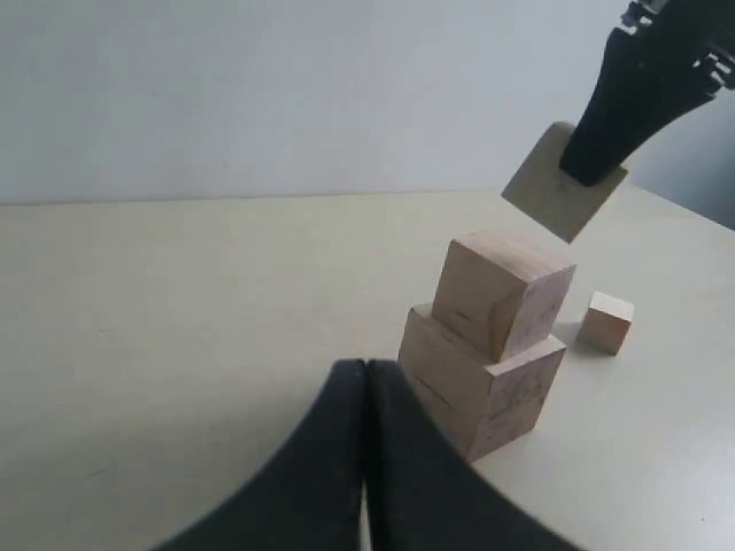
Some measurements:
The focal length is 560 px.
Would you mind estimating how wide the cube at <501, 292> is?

8.3 cm

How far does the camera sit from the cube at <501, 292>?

35.1 cm

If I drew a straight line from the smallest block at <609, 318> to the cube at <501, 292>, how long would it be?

22.3 cm

